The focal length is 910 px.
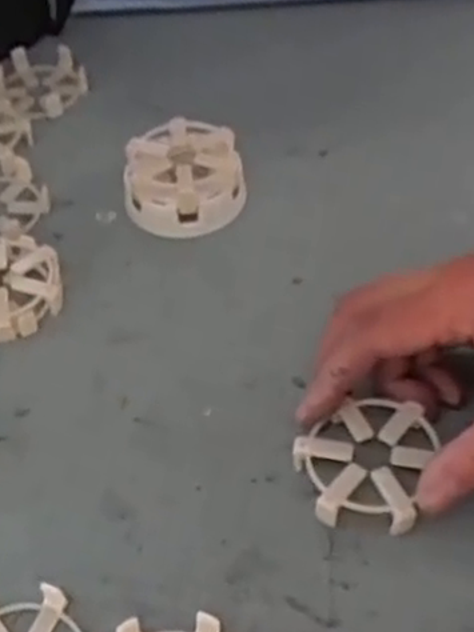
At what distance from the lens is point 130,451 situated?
0.407m

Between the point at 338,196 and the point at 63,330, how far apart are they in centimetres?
17.8

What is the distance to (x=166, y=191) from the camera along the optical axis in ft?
1.608

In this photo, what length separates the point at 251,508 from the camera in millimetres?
384

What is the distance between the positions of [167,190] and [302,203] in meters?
0.081

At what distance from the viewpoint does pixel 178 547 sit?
37.3 centimetres

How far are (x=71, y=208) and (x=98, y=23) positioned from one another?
0.671ft

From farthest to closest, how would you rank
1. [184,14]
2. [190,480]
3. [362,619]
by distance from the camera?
[184,14]
[190,480]
[362,619]

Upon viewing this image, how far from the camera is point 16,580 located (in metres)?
0.363

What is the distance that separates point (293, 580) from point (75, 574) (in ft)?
0.293

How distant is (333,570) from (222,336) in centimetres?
13.7

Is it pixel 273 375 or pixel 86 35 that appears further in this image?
pixel 86 35

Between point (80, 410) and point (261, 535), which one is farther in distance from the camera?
point (80, 410)

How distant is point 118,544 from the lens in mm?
375

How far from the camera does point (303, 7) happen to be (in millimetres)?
652

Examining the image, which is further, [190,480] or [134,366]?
[134,366]

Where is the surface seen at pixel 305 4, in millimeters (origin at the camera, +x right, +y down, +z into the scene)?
(45, -212, 650)

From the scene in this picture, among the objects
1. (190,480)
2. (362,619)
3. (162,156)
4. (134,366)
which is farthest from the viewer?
(162,156)

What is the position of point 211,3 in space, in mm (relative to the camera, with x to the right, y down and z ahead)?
(-19, -216, 653)

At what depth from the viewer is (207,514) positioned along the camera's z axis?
1.253 ft

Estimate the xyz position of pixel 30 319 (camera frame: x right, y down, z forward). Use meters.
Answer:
(-0.104, 0.002, 0.451)

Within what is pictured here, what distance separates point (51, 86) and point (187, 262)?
0.193 m

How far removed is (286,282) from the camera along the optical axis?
47.7cm
